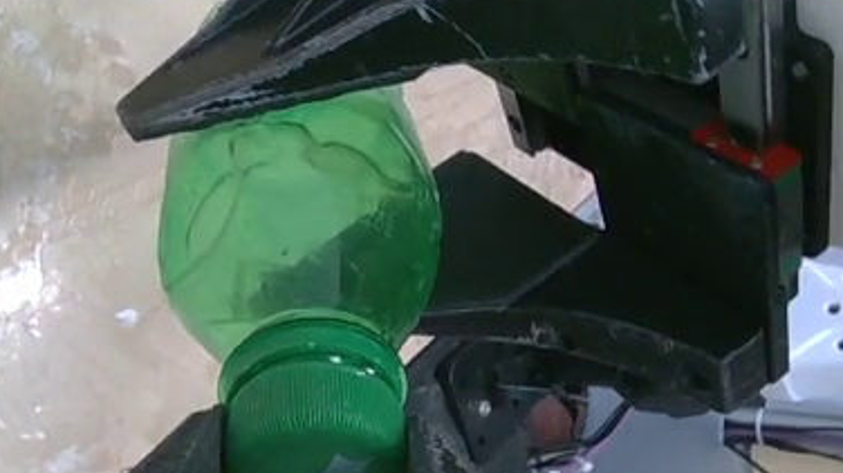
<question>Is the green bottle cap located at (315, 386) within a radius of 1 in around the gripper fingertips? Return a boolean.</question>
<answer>true</answer>
